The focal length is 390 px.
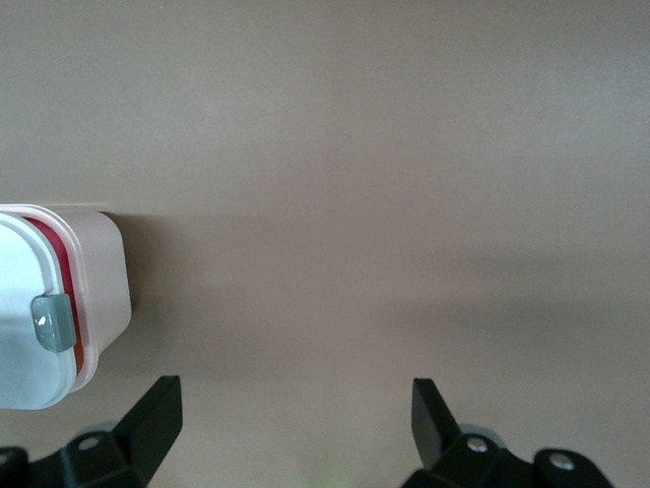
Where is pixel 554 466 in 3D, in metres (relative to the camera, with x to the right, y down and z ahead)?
(0.056, 0.055, 0.097)

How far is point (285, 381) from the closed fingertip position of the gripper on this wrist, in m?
0.483

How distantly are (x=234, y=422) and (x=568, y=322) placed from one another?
0.541 m

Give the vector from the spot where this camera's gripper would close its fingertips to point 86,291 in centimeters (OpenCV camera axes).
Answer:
(-27.4, -0.6, 29.7)

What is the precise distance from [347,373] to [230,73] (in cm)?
46.8

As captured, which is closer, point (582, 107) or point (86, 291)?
point (86, 291)

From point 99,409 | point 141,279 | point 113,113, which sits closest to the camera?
point 113,113

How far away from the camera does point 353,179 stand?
0.550 meters

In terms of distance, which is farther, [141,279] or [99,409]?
[99,409]

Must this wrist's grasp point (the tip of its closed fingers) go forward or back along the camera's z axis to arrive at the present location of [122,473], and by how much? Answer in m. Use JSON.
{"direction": "back", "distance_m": 0.075}

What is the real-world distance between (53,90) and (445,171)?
559 millimetres

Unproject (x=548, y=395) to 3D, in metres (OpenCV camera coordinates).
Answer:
(0.341, 0.232, 0.600)

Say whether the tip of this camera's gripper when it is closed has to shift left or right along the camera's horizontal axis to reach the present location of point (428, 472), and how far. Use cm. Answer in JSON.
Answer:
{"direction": "right", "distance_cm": 3.5}

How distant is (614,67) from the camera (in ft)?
1.656

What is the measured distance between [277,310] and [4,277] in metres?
0.331

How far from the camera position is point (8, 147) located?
1.851 ft

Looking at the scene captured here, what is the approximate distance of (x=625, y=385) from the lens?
59.1 cm

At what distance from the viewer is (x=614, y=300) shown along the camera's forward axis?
0.566 meters

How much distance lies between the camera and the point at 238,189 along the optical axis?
22.09 inches

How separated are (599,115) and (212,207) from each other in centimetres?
54.3

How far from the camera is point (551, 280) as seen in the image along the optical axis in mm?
565

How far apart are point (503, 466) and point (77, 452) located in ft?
0.373

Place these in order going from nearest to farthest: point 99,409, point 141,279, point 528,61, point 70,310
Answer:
point 70,310 < point 528,61 < point 141,279 < point 99,409

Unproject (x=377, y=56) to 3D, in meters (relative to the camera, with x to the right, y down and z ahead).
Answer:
(0.066, -0.250, 0.516)

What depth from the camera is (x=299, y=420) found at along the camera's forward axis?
24.84 inches

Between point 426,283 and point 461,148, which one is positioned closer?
point 461,148

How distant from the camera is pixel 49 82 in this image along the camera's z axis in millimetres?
543
